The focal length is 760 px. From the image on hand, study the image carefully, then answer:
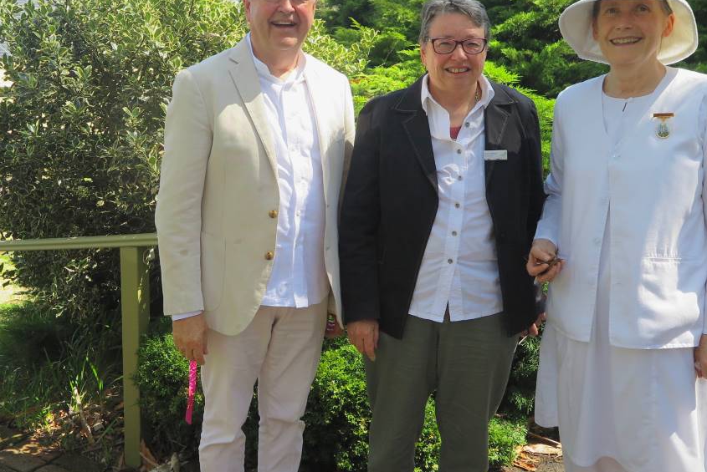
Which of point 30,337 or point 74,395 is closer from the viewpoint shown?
point 74,395

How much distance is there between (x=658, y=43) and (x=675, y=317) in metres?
0.88

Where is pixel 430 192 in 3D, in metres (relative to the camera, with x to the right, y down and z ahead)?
(0.26, -0.15, 2.59)

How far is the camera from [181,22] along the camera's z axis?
14.5ft

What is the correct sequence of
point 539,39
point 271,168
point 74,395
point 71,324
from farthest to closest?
point 539,39 > point 71,324 > point 74,395 > point 271,168

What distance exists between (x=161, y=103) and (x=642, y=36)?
271 cm

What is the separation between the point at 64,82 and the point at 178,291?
2.14 metres

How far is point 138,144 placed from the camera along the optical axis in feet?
13.4

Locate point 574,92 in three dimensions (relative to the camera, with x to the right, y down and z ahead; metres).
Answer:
(0.77, -0.50, 2.71)

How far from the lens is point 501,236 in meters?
2.61

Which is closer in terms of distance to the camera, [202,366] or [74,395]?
[202,366]

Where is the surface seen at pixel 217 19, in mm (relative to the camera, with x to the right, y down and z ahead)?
(-802, -1282, 4432)

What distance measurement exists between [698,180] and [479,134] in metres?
0.69

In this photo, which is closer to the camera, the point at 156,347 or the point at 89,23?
the point at 156,347

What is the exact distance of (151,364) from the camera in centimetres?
352

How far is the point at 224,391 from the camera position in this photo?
107 inches

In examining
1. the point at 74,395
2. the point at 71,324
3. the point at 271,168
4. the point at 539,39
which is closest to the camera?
the point at 271,168

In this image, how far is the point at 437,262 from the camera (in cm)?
261

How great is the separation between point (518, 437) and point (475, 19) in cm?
213

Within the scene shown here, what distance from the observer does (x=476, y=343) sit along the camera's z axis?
8.70ft

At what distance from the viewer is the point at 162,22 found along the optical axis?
177 inches

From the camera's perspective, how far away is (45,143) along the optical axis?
4.08 metres

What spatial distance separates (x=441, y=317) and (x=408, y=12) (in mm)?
7088
